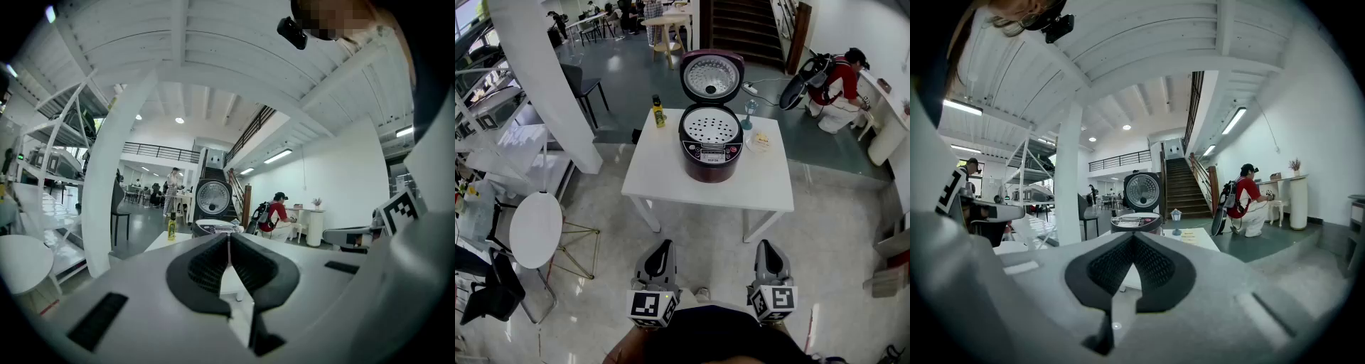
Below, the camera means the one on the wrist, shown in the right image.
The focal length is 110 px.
<question>Who's closer to the camera, the point at [1201, 154] or the cooker at [1137, 221]?
A) the point at [1201, 154]
B) the cooker at [1137, 221]</question>
<answer>B)</answer>
<question>Which has the lower depth value, the point at [1207, 100] or the point at [1153, 192]?
A) the point at [1153, 192]
B) the point at [1207, 100]</question>
<answer>A)</answer>
<question>how far between the point at [1201, 154] and the cooker at [1137, 221]
A) 7.11 m
B) 4.91 m</question>
<answer>B)</answer>
<question>How far into the scene is the point at [1104, 120], counting from the camera?
A) 5.86 m
B) 3.14 m</question>
<answer>A)</answer>
<question>Depth of the point at [1116, 100] from the viewer?
A) 8.27 m
B) 14.82 m
C) 4.62 m</question>
<answer>C)</answer>
